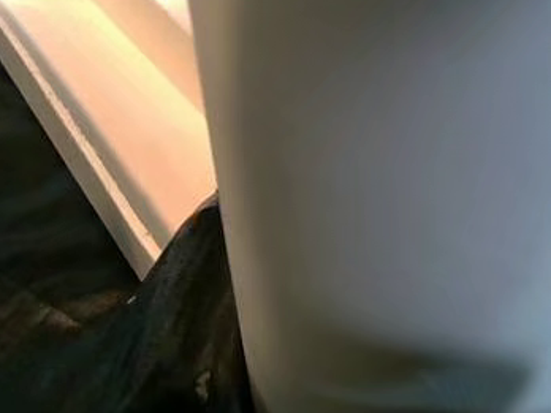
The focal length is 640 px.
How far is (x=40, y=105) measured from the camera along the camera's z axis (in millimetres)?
222

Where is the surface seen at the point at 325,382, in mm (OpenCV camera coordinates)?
(5, 15, 59)

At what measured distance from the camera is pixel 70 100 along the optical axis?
0.217m

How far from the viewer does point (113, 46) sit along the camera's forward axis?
247 mm

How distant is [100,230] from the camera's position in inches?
7.55

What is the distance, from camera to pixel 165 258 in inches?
2.80

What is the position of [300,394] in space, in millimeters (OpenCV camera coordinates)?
(2, 17, 62)

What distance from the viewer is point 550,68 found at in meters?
0.046

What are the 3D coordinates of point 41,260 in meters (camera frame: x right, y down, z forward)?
(-0.063, 0.014, 0.185)

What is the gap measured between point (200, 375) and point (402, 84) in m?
0.033

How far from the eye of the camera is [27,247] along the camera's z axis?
0.618ft

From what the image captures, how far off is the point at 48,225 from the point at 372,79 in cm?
16.2

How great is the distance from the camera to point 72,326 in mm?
169

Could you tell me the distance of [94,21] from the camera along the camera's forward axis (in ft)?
0.857

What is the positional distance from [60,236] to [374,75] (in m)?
0.158
